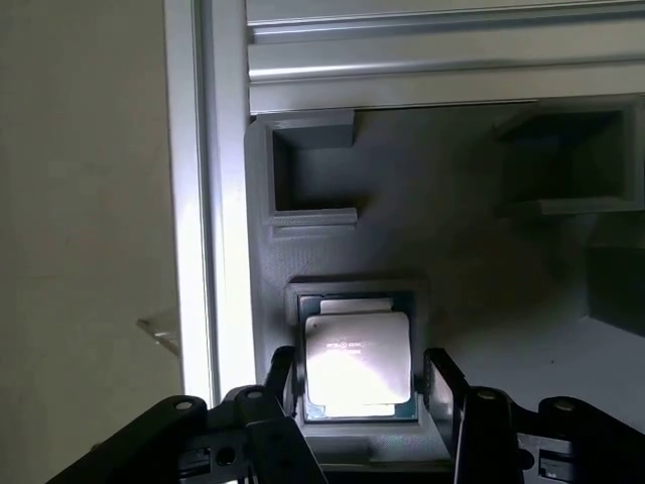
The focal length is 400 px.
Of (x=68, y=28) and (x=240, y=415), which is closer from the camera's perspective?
(x=240, y=415)

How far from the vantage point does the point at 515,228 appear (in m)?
0.167

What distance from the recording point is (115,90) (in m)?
1.013

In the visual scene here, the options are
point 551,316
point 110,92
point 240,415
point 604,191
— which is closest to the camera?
point 240,415

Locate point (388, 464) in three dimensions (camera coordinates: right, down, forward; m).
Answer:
(0.029, 0.095, 0.172)

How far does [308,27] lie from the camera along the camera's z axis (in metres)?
0.176

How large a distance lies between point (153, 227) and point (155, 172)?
0.139m

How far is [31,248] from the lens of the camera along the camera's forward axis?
103.4cm

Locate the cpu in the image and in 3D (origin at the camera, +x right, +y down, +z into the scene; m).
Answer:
(358,364), at (0.014, 0.047, 0.158)

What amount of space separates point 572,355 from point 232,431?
0.480 ft

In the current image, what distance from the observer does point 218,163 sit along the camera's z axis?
181mm

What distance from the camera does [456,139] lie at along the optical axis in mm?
167

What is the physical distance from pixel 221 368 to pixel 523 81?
7.31 inches

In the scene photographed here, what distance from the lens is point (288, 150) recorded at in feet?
0.540

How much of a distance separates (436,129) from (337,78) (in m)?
0.049

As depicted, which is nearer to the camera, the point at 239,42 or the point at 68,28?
the point at 239,42

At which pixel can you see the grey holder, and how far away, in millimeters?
(424, 222), 169 millimeters

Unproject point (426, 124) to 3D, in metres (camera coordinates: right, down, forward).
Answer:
(0.044, -0.052, 0.168)

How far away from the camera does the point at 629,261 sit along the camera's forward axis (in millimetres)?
142
